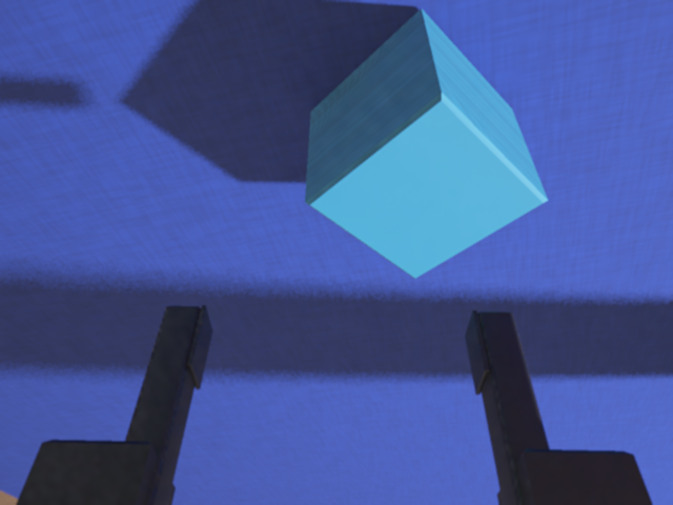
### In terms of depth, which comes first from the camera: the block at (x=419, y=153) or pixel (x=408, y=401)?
The nearer to the camera, of the block at (x=419, y=153) and pixel (x=408, y=401), is the block at (x=419, y=153).

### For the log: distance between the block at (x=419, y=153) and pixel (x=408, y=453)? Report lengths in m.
The segment joining the block at (x=419, y=153) and pixel (x=408, y=453) has a length of 0.307 m.

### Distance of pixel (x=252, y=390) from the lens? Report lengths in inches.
The estimated depth of pixel (x=252, y=390) from the camera is 12.3 in.

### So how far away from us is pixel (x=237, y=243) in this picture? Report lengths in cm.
From the viewpoint of this photo, pixel (x=237, y=243) is 21.8 cm away.

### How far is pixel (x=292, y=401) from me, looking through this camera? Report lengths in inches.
In camera coordinates, pixel (x=292, y=401) has a depth of 12.6 in.

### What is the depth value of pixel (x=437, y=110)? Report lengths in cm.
From where the picture was taken, pixel (x=437, y=110) is about 11.9 cm away.

